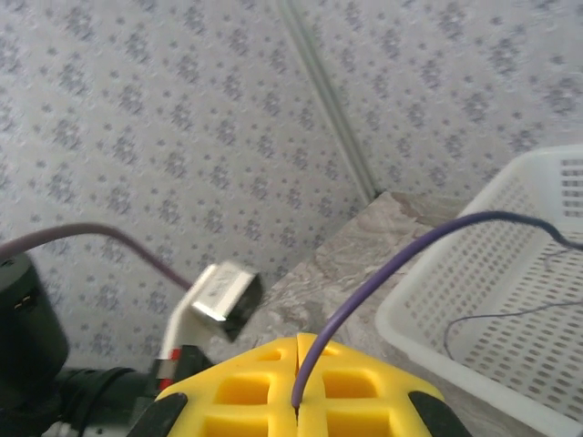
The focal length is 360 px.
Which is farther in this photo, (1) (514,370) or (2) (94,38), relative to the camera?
(2) (94,38)

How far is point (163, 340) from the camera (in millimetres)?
683

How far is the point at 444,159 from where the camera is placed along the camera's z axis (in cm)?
64.3

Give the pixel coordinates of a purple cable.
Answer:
(392, 268)

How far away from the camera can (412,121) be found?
650 mm

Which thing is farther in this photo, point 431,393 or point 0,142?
point 0,142

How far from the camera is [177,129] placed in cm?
64.2

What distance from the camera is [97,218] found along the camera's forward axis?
1.966ft

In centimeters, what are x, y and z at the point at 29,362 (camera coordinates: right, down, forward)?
(-12.0, 6.6, 16.0)

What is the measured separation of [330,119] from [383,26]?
0.24m

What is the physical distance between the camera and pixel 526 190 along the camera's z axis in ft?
1.53

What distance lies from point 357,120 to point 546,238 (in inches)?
17.06

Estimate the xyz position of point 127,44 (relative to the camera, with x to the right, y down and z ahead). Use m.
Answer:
(-0.273, -0.290, 0.585)

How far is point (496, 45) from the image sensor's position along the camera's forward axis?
459mm

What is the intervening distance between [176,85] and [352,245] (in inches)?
17.27

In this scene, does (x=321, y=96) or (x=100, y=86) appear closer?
(x=100, y=86)

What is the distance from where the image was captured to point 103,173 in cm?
59.4

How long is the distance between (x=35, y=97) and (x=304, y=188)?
0.50 m
